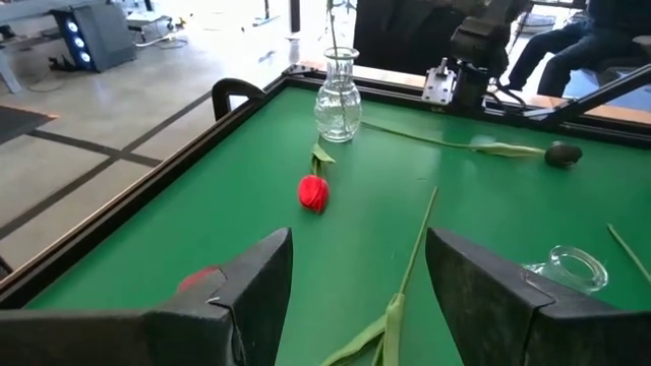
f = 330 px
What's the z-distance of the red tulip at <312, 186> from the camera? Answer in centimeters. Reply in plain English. The range from the camera to the red tulip at <312, 186> is 39.6 cm.
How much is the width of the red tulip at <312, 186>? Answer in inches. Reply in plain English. A gripper closing on the red tulip at <312, 186> needs an opening of about 1.5 in.
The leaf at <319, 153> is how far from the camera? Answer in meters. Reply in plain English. The distance between the lens and the leaf at <319, 153> is 0.460 m.
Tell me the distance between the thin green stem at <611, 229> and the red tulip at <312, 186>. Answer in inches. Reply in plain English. The red tulip at <312, 186> lies at a distance from the thin green stem at <611, 229> of about 14.3 in.
